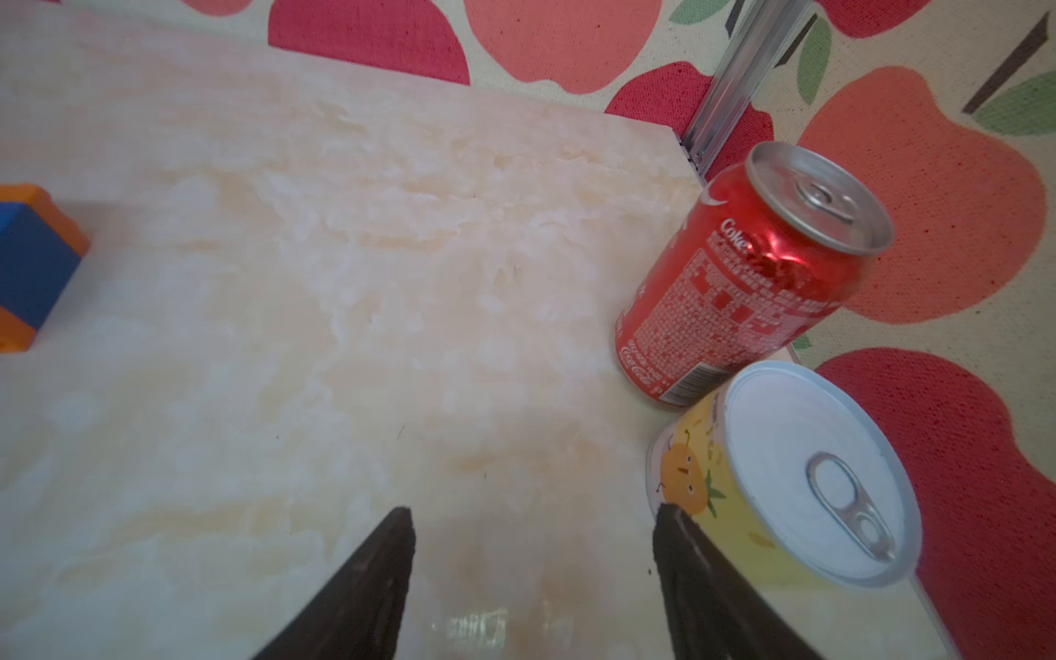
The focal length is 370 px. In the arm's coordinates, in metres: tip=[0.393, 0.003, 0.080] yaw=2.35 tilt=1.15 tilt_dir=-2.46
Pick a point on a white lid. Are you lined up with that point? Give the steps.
White lid: pixel (800, 485)
Going straight down, the gripper lands at: (492, 566)
Error right in the picture ≈ 0.101 m
Error up in the picture ≈ 0.021 m
Picture right, in the arm's axes = (cos(yaw), sin(yaw)) = (cos(2.35), sin(2.35)) = (-0.703, 0.711)
Picture up, in the arm's axes = (-sin(yaw), cos(yaw)) = (-0.711, -0.703)
Move = error right × picture right + error up × picture up = 0.101 × (-0.703, 0.711) + 0.021 × (-0.711, -0.703) = (-0.086, 0.057) m
Target = tip + move = (0.393, 0.003) + (-0.086, 0.057) = (0.307, 0.060) m
Length of the move = √((-0.086)² + 0.057²) = 0.103 m
Lined up (within 0.02 m)? 0.103 ≥ 0.02, so no
